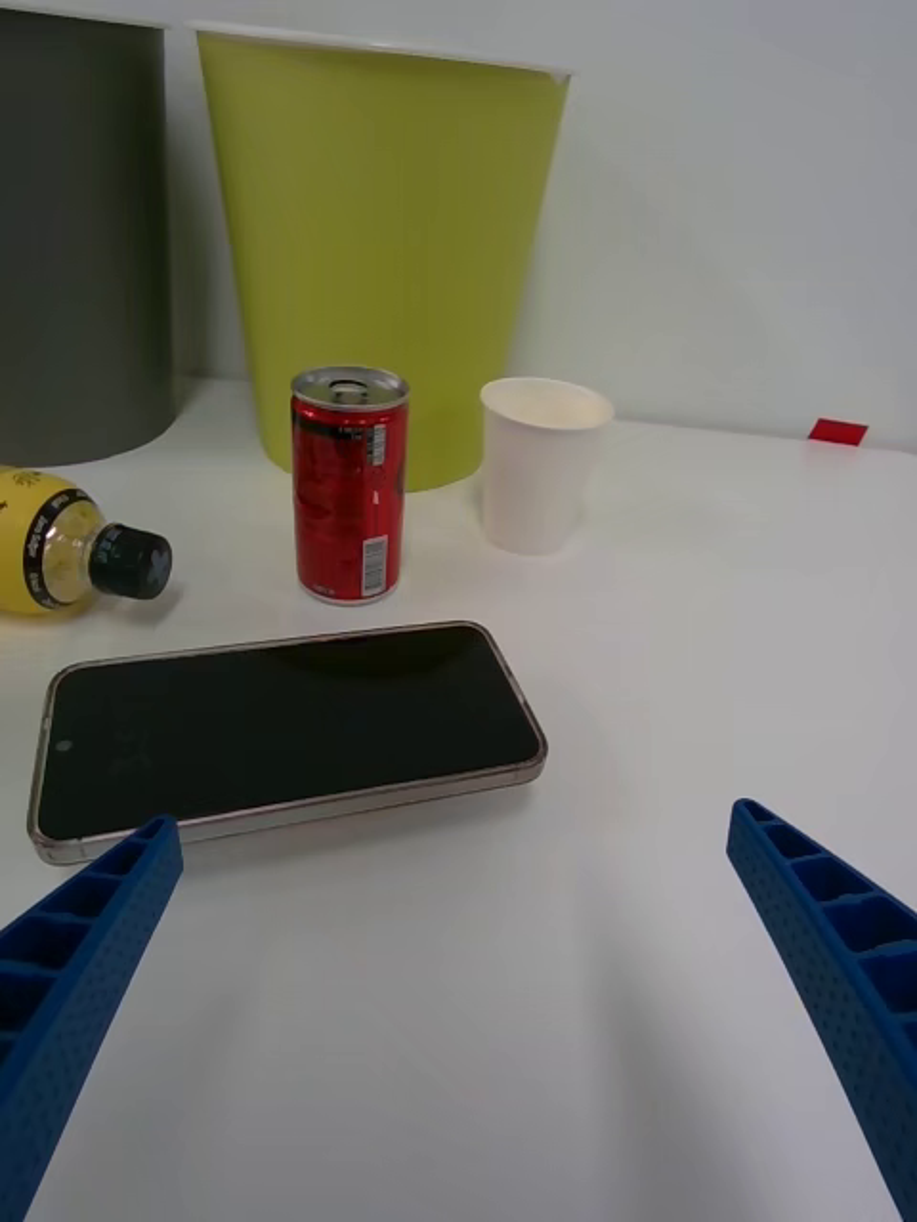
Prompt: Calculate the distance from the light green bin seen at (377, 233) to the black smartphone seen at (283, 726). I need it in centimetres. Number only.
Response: 26.0

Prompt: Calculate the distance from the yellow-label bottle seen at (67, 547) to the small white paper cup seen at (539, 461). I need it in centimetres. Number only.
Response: 22.5

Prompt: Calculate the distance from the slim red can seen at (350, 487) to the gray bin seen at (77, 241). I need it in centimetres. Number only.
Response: 22.1

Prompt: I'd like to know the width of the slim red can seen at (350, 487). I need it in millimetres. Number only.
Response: 50

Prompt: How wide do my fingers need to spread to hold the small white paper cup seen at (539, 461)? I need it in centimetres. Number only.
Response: 6.3

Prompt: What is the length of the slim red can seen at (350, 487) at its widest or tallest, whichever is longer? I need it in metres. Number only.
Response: 0.111

